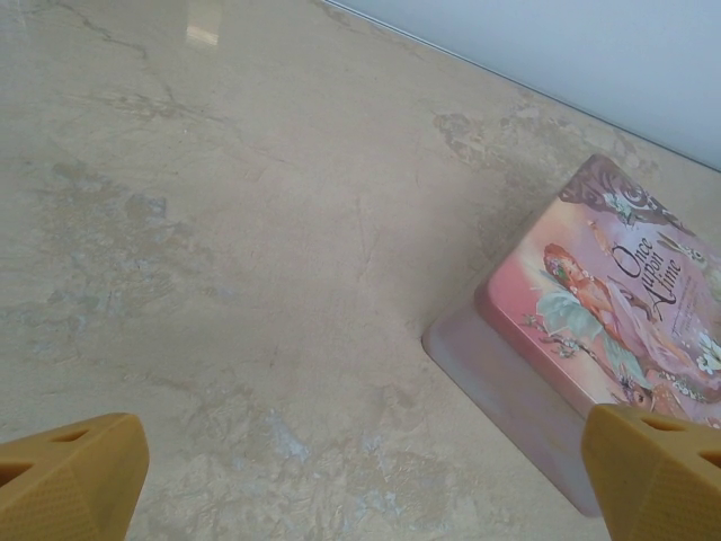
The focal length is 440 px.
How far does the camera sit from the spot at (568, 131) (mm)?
580 mm
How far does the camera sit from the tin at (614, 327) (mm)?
282 mm
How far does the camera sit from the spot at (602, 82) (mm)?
685 mm
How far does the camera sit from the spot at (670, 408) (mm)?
264 mm
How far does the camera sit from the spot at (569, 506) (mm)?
302 mm
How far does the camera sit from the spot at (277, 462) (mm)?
246 mm
